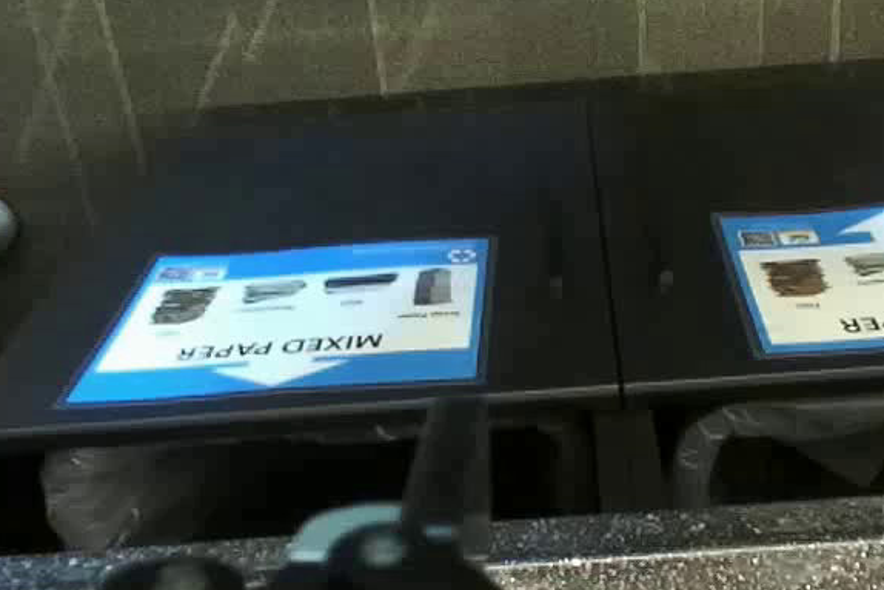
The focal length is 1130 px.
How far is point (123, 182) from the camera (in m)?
1.386
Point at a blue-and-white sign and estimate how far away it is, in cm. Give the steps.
Location: (310, 318)
Edges: (111, 332), (483, 307)
Span in the image = sqrt((483 - 111)**2 + (332 - 307)**2) = 373 px
Real span ~ 27.9 cm
Depth = focal length * real span / span in the image = 1130 * 27.9 / 373 = 84.5 cm
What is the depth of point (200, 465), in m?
0.847
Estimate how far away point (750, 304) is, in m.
0.823
